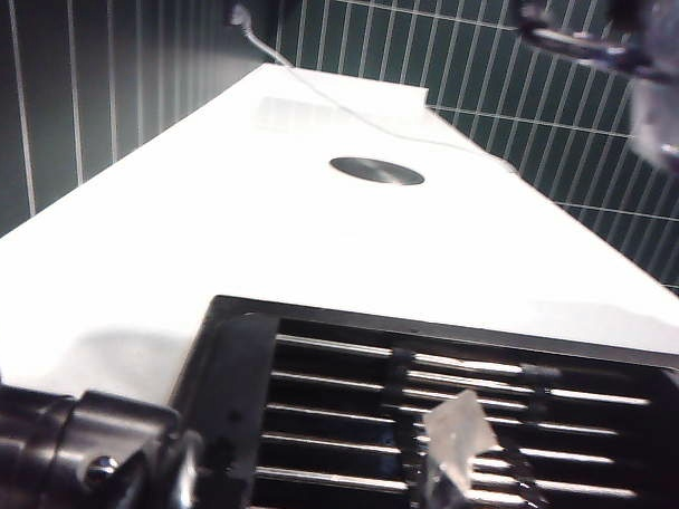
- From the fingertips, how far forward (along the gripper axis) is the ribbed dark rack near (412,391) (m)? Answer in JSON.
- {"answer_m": 0.229}
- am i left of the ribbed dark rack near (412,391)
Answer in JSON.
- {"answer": true}
